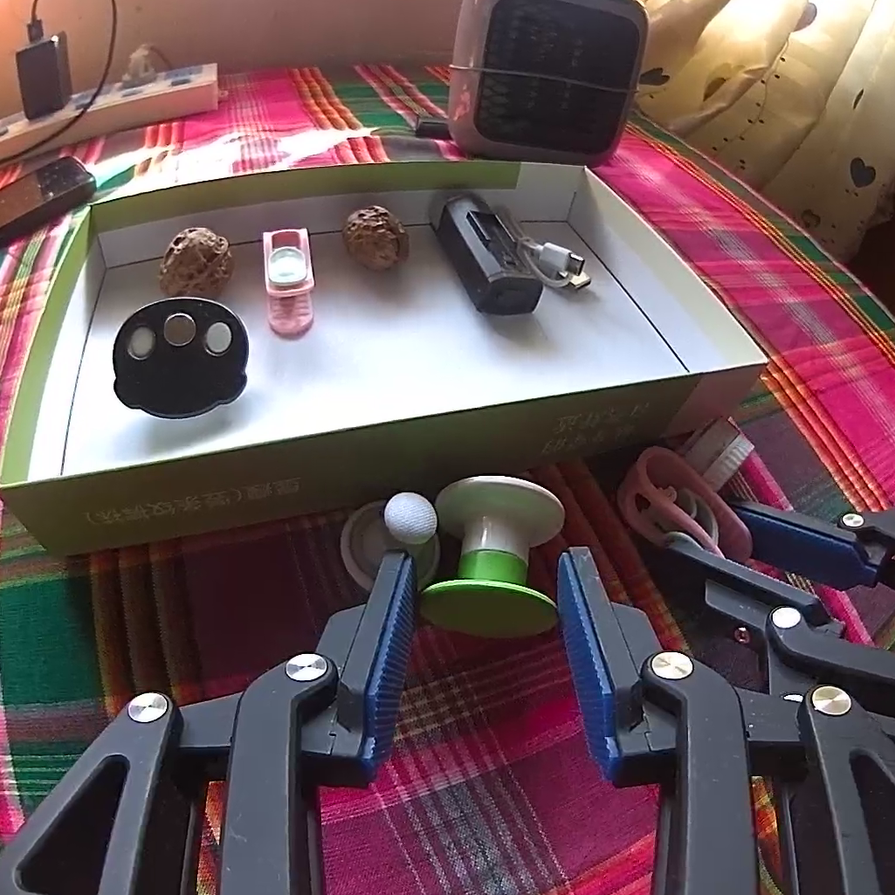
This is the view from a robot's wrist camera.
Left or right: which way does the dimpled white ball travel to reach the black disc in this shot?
left
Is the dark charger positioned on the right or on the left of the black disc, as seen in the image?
right
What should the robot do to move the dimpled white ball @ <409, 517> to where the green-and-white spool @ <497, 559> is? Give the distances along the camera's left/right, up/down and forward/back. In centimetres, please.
right: 1.9; down: 1.0; forward: 0.4
